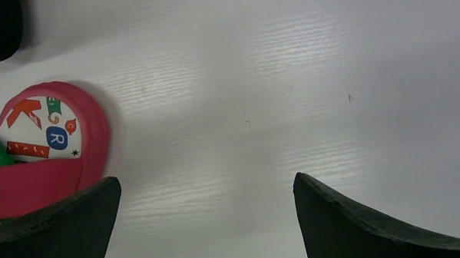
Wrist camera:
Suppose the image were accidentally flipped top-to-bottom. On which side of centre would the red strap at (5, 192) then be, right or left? left
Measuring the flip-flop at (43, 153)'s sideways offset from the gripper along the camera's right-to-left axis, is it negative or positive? positive
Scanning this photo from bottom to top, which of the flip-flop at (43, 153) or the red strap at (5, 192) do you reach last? the flip-flop
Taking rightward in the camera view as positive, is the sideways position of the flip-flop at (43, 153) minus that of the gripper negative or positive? negative
